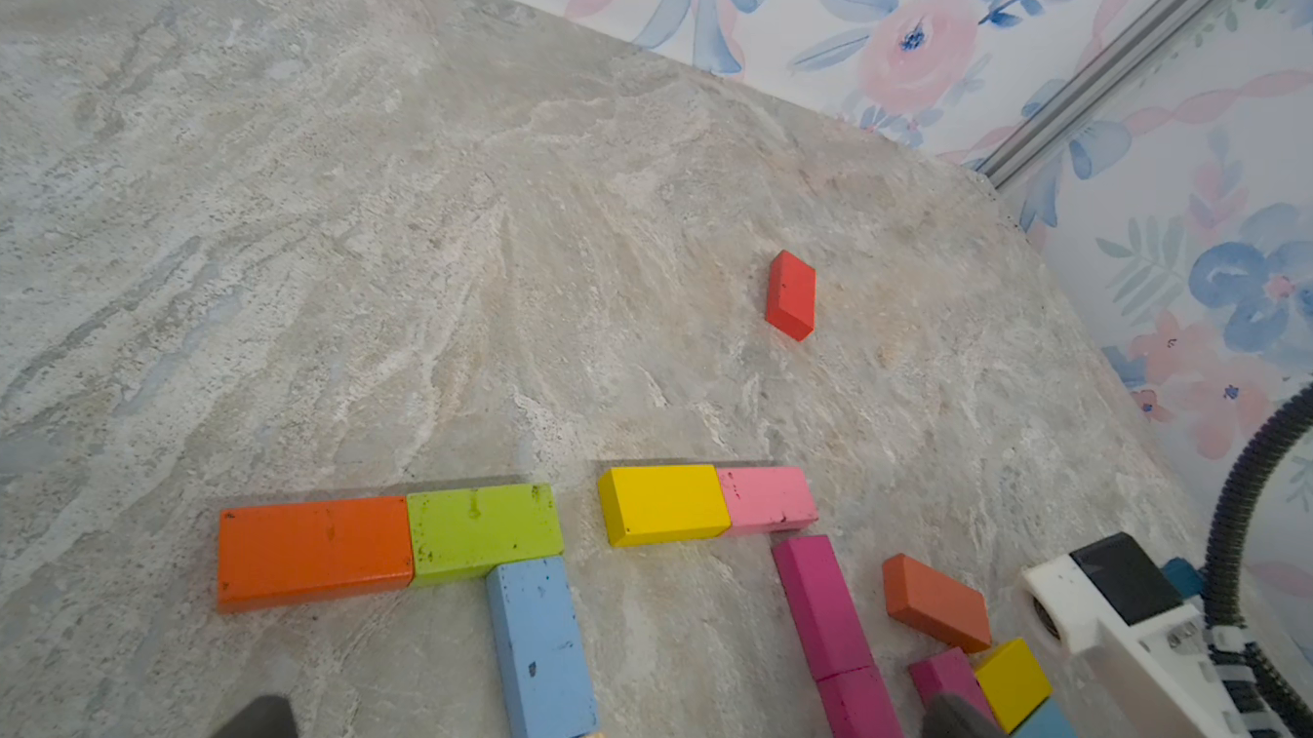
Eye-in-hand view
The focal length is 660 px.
- Tell me how long the green block at (472, 526) is, end to end.
- 5.7 cm
- How far away from the viewer does the green block at (472, 526) sit?
- 24.5 cm
- between the pink block at (772, 502) and the blue block at (550, 701) which is further from camera
- The pink block
